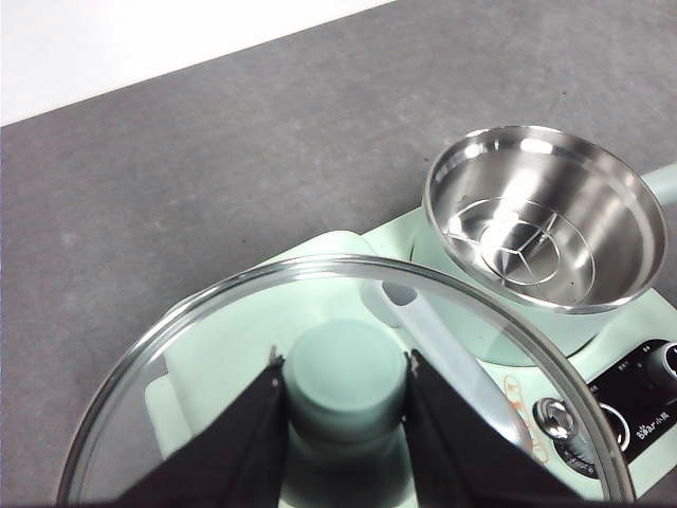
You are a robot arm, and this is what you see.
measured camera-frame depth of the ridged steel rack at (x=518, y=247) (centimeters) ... 38.3
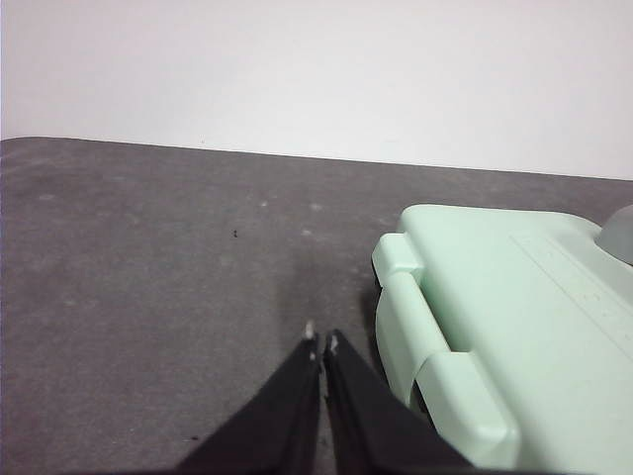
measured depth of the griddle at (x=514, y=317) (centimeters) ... 23.1
